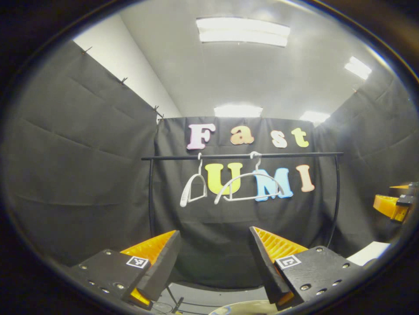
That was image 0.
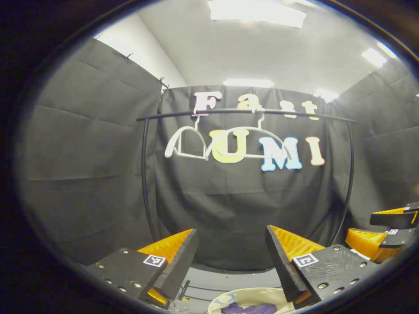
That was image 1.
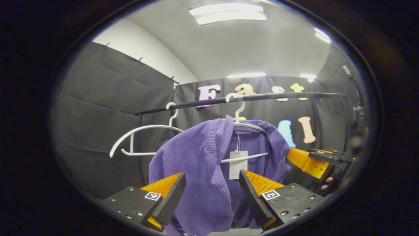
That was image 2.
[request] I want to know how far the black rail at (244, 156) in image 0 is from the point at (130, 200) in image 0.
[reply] 0.95 metres
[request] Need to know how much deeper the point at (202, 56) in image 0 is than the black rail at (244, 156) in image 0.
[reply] 1.22 metres
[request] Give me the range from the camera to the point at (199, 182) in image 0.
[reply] 1.21 metres
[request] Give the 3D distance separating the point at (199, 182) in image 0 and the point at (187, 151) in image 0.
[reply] 0.41 metres
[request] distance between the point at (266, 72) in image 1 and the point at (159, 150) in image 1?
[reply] 2.78 metres
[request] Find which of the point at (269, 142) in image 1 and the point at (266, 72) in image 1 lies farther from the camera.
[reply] the point at (266, 72) in image 1
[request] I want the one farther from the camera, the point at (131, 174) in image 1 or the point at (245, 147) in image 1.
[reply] the point at (245, 147) in image 1
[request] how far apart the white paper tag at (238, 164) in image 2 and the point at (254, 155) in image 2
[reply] 0.06 metres
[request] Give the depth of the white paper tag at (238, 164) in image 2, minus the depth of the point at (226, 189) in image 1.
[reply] -0.75 metres
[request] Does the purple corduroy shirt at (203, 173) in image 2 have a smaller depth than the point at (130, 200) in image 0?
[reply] yes
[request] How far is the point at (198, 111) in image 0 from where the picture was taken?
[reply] 3.57 metres
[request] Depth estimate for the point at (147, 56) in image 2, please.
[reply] 1.28 metres
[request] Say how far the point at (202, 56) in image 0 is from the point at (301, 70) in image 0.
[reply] 1.73 metres
